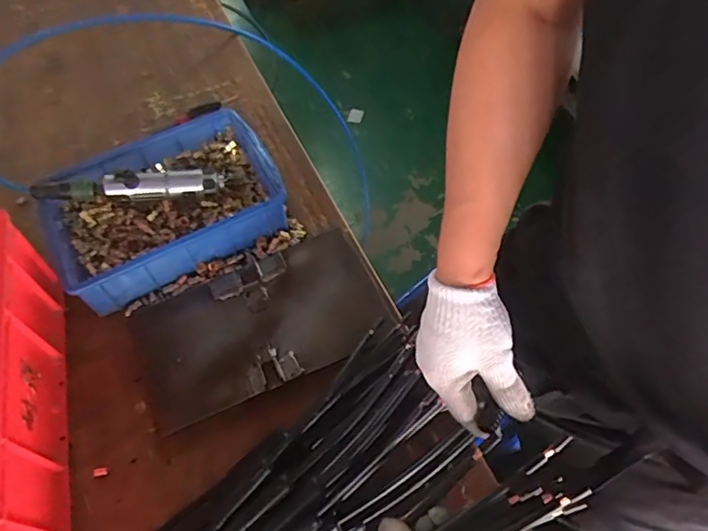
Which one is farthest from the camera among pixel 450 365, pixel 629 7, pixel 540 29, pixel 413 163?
pixel 413 163

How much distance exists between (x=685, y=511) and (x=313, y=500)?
1.106 feet

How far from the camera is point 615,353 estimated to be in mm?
388

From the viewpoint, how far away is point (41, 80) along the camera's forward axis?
0.929m

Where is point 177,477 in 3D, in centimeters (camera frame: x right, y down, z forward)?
(-19.4, 23.3, 58.3)

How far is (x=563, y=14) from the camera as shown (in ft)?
1.366

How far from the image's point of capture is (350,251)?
732mm

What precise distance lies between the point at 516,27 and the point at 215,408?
1.609 feet

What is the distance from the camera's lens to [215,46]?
1016 millimetres

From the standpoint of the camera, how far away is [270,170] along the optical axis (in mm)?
715

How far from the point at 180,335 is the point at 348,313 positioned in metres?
0.213

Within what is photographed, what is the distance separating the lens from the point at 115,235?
74.5cm

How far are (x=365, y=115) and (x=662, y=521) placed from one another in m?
1.730

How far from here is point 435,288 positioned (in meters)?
0.458

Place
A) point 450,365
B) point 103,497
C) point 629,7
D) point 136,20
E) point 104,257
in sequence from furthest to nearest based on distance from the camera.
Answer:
point 136,20, point 104,257, point 103,497, point 450,365, point 629,7

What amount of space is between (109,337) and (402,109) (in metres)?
1.602

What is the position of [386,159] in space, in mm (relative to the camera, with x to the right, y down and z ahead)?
(115, -377, 1884)

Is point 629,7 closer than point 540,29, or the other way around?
point 629,7

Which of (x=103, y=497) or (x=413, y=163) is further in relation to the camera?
(x=413, y=163)

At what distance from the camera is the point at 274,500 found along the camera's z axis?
1.642 feet

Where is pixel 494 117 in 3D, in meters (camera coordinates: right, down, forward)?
(0.112, -0.117, 0.422)

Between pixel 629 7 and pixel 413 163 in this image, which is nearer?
pixel 629 7

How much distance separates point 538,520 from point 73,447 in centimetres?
50.5
